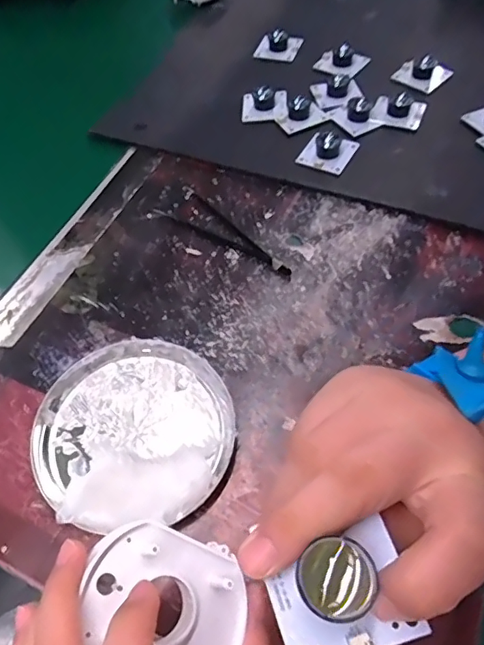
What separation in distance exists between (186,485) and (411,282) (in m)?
0.225

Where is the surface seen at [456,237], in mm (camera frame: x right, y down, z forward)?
(167, -66, 407)

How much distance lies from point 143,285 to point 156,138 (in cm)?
17.2

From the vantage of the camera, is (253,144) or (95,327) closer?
(95,327)

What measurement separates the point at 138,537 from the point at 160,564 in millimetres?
14

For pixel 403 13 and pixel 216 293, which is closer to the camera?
pixel 216 293

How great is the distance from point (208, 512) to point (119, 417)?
88 millimetres

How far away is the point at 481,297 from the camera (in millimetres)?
378

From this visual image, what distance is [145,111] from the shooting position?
0.541 metres

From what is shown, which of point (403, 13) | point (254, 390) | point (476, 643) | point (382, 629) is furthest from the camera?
point (403, 13)

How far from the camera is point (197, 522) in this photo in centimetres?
29.7

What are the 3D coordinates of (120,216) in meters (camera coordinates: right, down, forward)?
(-0.106, -0.093, 0.440)

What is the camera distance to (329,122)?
19.21 inches

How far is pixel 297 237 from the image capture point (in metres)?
0.417

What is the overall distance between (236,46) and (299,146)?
208mm

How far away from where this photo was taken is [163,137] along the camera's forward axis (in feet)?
1.598

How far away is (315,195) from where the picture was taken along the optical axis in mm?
442

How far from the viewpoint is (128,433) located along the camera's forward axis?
1.083 feet

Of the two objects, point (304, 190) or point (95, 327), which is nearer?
point (95, 327)

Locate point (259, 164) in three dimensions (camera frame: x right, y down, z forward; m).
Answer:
(0.015, -0.143, 0.466)

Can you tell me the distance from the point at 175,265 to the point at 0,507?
21.4 centimetres

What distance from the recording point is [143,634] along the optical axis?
160mm

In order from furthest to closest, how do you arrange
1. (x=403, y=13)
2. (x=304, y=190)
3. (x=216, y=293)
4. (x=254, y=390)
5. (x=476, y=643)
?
(x=403, y=13), (x=304, y=190), (x=216, y=293), (x=254, y=390), (x=476, y=643)
